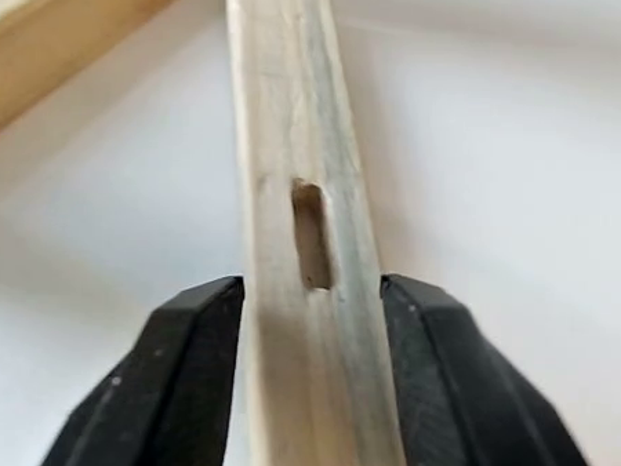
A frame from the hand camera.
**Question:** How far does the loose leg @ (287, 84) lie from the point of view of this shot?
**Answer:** 14.4 centimeters

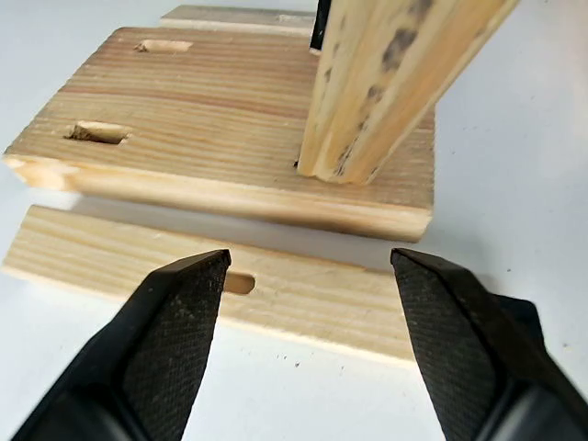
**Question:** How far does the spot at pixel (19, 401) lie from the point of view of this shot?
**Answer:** 12.2 centimeters

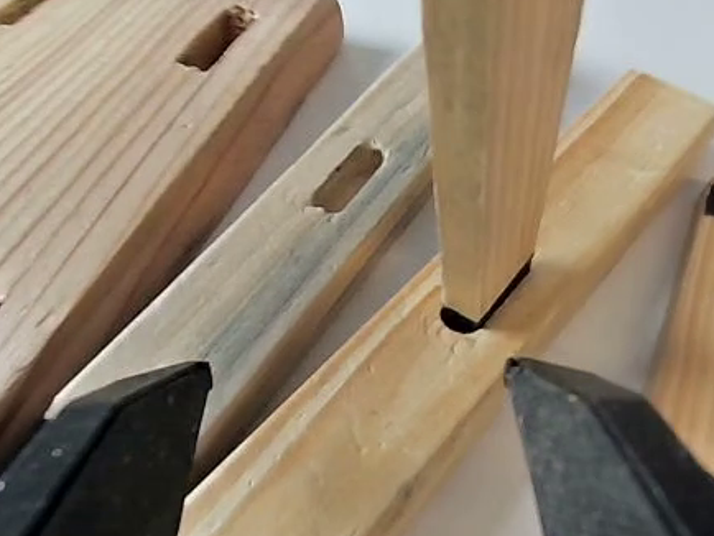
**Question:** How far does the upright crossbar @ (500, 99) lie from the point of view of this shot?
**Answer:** 7.8 centimeters

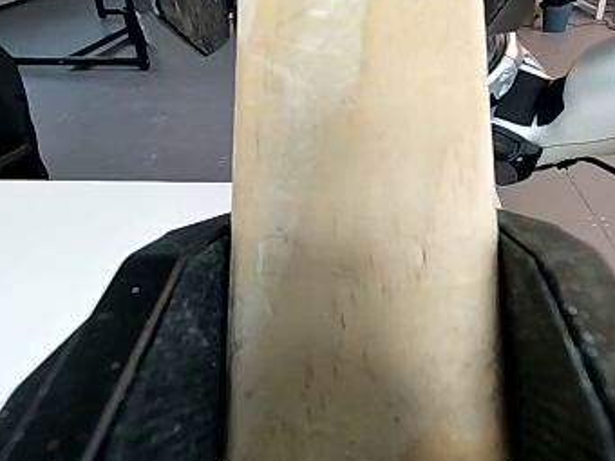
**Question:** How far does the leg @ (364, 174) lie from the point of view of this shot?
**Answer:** 7.5 centimeters

